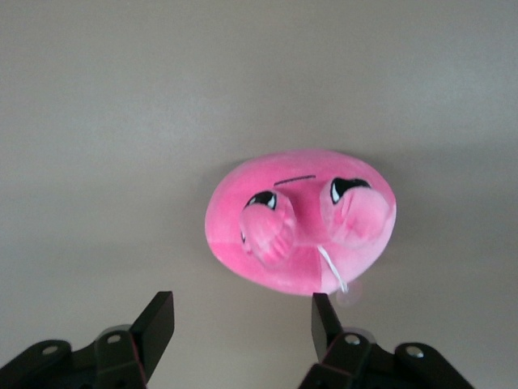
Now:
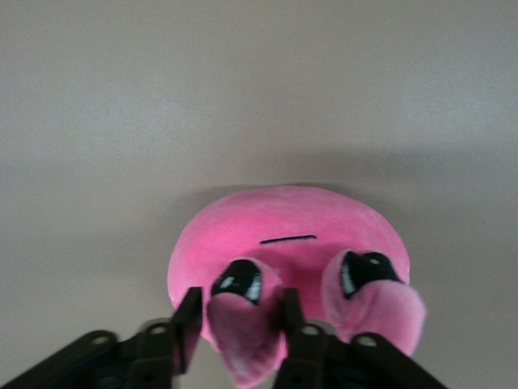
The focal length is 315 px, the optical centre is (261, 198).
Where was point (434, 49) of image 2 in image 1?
[411, 29]
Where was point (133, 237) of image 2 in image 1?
[173, 205]
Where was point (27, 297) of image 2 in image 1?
[94, 259]
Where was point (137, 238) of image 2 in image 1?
[177, 206]
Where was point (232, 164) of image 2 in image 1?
[249, 140]
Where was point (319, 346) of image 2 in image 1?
on the gripper
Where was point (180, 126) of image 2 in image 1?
[205, 112]
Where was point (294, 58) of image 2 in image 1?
[293, 49]
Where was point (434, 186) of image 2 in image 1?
[422, 146]
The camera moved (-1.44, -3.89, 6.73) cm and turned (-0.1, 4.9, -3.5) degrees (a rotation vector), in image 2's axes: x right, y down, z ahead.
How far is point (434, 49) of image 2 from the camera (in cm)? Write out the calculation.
Match in image 1: (411, 29)
Lens distortion: small
Corrected for the turn = (411, 29) rotated by (0.1, -4.9, 3.5) degrees = (389, 43)
Parallax in x = 389 - 434 = -45 px
Pixels from centre = 389 - 261 = 128 px
Depth = (focal length · move right - pixels from centre · move ahead) / parallax = (315 · (-1.44) - 128 · 6.73) / (-45) = (-453.6 - 861.44) / (-45) = -1315.04 / (-45) = 29.2 cm
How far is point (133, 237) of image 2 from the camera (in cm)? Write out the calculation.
Match in image 1: (173, 205)
Lens distortion: small
Corrected for the turn = (173, 205) rotated by (0.1, -4.9, 3.5) degrees = (143, 198)
Parallax in y = 198 - 237 = -39 px
Pixels from centre = 198 - 198 = 0 px
Depth = (focal length · move down - pixels from centre · move ahead) / parallax = (315 · (-3.89) - 0 · 6.73) / (-39) = (-1225.35 - 0) / (-39) = -1225.35 / (-39) = 31.4 cm
